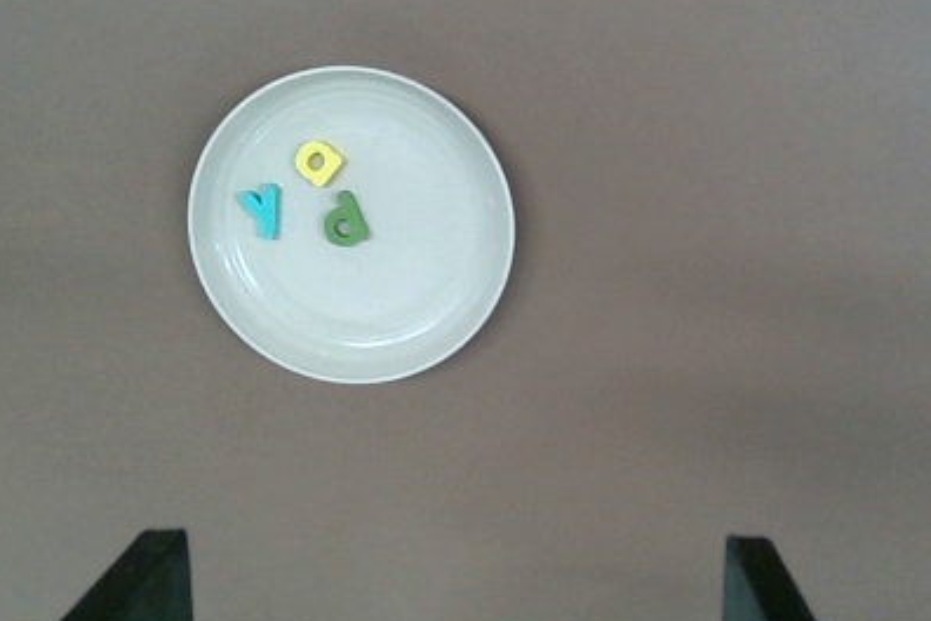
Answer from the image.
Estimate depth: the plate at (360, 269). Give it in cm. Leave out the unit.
58.0
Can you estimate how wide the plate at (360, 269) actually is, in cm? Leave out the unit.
19.9
